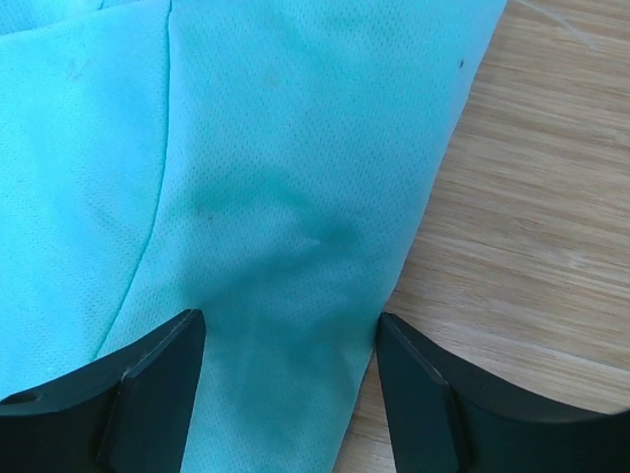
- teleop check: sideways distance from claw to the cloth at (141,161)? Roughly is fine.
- Left 5cm
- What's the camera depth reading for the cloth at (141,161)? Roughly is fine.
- Approximately 15cm
